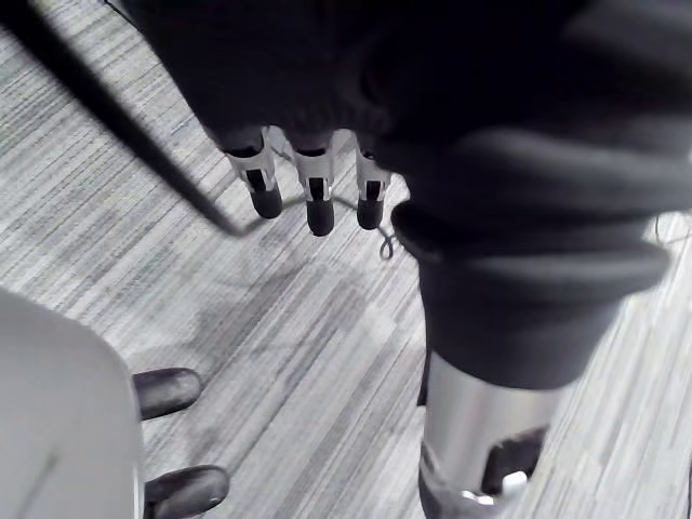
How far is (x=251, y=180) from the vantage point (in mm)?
143

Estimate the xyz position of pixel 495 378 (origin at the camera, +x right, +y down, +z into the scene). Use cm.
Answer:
(3.3, 2.5, 7.8)

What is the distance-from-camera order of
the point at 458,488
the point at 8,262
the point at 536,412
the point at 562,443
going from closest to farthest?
the point at 536,412 → the point at 458,488 → the point at 8,262 → the point at 562,443

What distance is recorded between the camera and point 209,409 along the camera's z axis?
0.54 m

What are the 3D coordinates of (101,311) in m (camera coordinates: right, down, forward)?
(-0.388, 0.062, 0.501)

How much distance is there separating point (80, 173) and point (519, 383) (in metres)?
0.68

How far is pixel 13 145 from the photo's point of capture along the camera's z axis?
49.4cm

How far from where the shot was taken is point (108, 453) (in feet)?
0.43

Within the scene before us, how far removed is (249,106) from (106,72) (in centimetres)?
70.5

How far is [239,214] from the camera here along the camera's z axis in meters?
0.60

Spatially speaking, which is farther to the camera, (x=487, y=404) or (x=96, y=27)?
(x=96, y=27)

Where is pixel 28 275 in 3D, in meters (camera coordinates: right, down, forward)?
(-0.475, 0.005, 0.473)

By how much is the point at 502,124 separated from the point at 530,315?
3.3cm

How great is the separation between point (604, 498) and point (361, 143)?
3.796 feet

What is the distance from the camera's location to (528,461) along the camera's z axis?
0.347 feet

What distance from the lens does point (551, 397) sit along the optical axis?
2.99 inches

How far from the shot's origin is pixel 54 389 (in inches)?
5.12

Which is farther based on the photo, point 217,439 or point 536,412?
point 217,439

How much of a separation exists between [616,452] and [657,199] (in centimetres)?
111.8

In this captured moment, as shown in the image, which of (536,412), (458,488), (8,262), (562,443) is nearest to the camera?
(536,412)

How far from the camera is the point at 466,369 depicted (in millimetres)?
80

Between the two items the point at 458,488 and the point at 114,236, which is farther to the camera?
the point at 114,236

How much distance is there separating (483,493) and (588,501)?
39.33 inches
